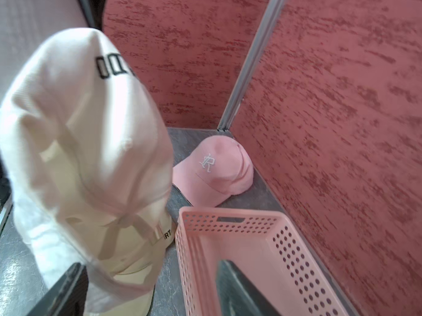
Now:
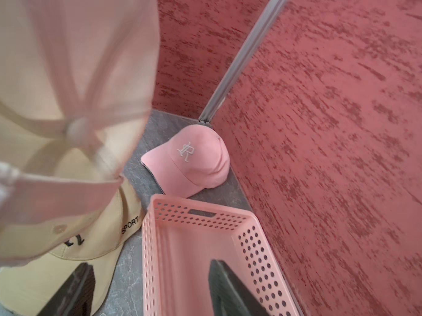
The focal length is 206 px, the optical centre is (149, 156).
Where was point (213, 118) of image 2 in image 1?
[231, 126]
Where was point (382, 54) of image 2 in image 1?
[387, 38]
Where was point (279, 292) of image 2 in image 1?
[322, 291]
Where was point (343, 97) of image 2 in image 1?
[356, 85]
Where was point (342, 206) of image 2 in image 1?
[378, 194]
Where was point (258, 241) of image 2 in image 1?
[293, 241]
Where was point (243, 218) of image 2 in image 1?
[274, 220]
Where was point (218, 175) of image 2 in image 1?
[243, 180]
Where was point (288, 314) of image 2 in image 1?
[335, 312]
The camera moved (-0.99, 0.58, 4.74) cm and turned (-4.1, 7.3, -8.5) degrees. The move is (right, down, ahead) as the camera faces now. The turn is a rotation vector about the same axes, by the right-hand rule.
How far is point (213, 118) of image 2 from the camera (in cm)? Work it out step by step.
In image 1: (231, 126)
Lens distortion: small
With the camera's turn undone = (231, 126) rotated by (4.1, -7.3, 8.5) degrees = (207, 123)
Disparity in x = 207 - 213 = -6 px, too small to triangulate
Estimated depth: about 88.1 cm
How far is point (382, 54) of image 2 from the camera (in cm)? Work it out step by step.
In image 1: (387, 38)
Lens distortion: small, but non-square pixels can throw off triangulation
Estimated depth: about 39.5 cm
